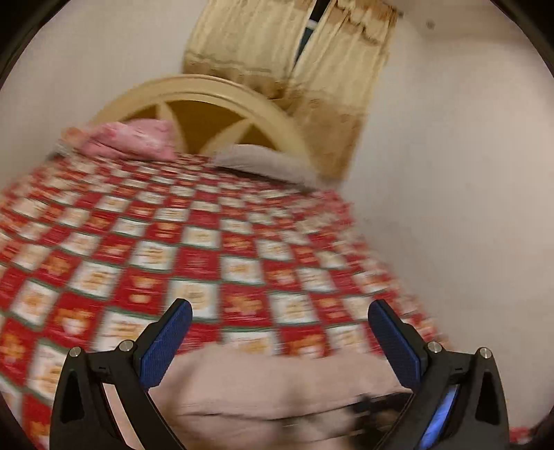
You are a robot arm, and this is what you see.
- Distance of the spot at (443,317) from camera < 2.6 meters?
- Yes.
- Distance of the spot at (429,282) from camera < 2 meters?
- Yes.
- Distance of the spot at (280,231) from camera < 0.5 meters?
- No.
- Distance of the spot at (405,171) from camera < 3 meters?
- Yes.
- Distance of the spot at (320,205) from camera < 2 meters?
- Yes.
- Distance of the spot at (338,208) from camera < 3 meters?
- Yes.
